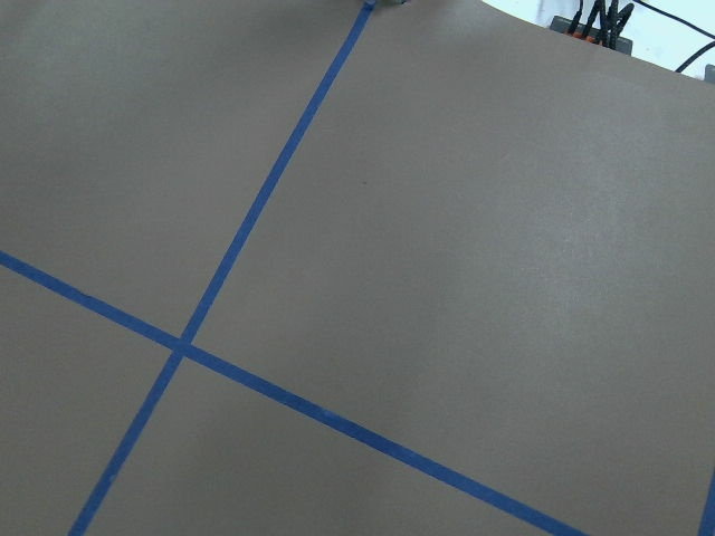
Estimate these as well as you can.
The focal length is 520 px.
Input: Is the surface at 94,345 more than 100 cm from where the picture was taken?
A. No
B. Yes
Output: A.
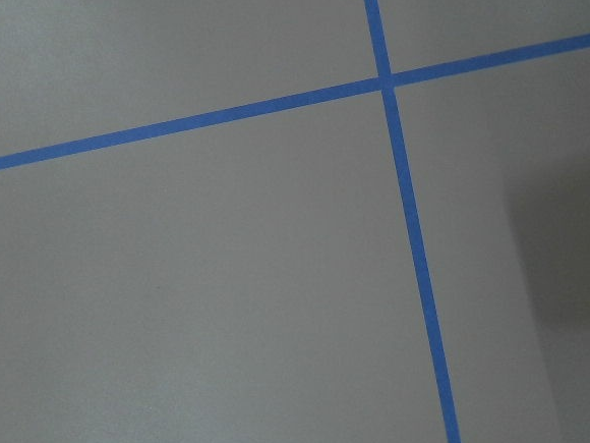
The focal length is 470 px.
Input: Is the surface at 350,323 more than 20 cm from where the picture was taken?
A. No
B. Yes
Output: B.
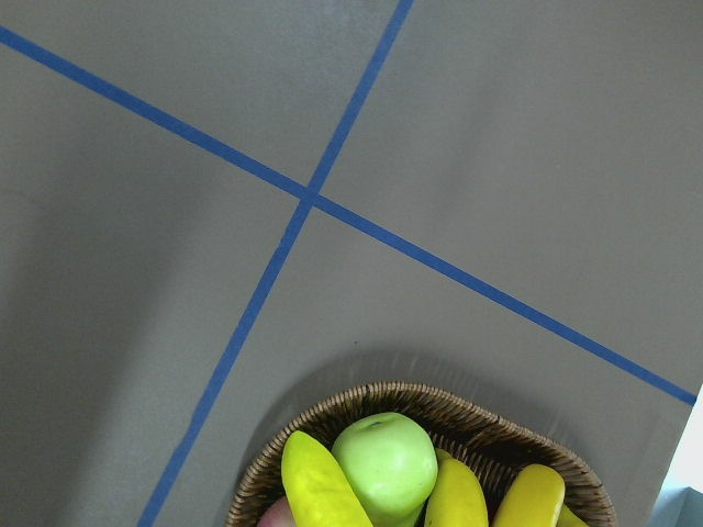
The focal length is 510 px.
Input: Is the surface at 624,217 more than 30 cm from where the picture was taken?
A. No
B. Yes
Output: B.
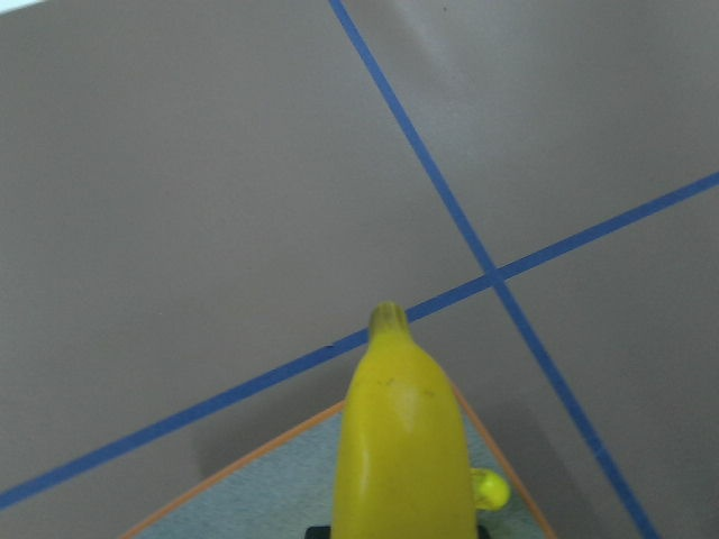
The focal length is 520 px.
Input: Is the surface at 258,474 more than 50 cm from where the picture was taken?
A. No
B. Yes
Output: A.
